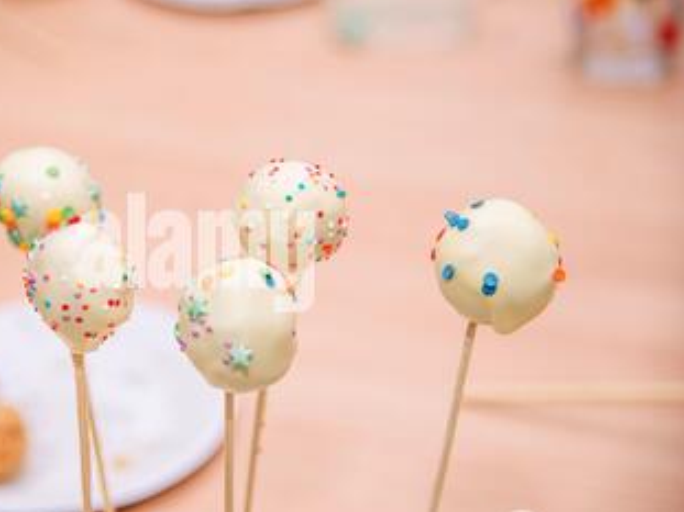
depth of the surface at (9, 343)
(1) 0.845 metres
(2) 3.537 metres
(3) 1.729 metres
1
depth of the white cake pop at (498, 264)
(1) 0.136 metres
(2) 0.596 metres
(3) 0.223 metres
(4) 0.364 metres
2
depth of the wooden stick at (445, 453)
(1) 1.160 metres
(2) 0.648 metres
2
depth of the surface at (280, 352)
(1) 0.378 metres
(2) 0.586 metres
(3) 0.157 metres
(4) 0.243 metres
2
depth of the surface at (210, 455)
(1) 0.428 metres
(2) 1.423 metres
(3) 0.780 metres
3
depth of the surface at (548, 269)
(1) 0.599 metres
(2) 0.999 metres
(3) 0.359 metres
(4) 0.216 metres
1
